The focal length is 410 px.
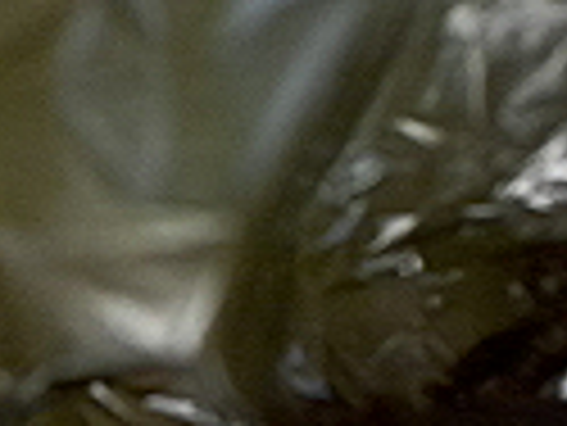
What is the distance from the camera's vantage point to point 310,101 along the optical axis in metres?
0.148

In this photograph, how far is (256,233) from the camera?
0.143 meters

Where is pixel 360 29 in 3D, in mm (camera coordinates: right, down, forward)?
(27, -66, 151)

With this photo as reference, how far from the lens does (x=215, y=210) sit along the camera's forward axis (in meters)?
0.142

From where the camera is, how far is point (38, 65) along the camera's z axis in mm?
127

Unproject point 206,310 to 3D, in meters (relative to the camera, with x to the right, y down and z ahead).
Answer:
(-0.026, 0.033, 0.137)

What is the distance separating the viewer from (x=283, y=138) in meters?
0.146

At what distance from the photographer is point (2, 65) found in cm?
12.4

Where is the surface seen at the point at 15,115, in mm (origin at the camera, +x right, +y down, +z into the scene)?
(-86, -31, 125)

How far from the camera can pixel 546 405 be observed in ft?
0.205

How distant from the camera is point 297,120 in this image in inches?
5.77

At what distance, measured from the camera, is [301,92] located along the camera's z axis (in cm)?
14.8
